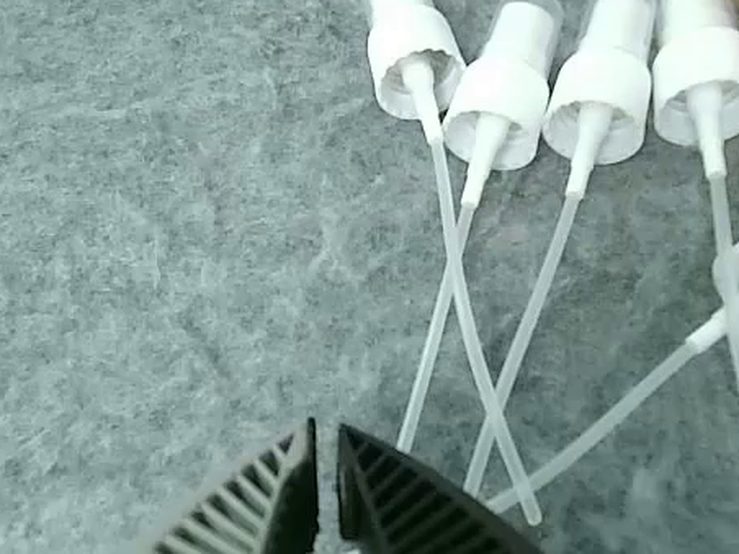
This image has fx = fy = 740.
**Using depth, how far is the surface at <548, 138> from the surface at <658, 510>? Reply in plain English.**
Looks like 8.5 centimetres.

**How much distance separates the camera from the surface at <658, 510>? Reply in plain English.**
The camera is 14.2 centimetres from the surface at <658, 510>.

**Compared with the surface at <698, 371>, is the surface at <40, 116> farther from the camera? Write 1 for yes and 0 for no.**
1

